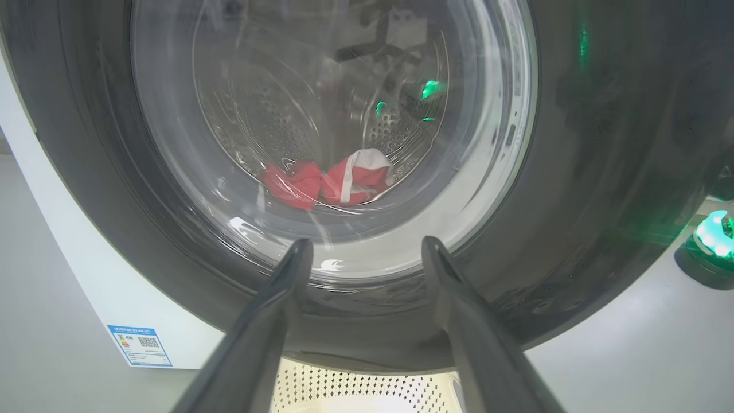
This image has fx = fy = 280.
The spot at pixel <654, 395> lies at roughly 52.7 cm from the camera.
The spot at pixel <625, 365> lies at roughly 58.8 cm from the camera.
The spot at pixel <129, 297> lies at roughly 34.4 cm from the camera.
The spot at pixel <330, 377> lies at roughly 43.1 cm from the camera.
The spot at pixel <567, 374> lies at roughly 55.4 cm from the camera.
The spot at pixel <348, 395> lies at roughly 45.3 cm from the camera.
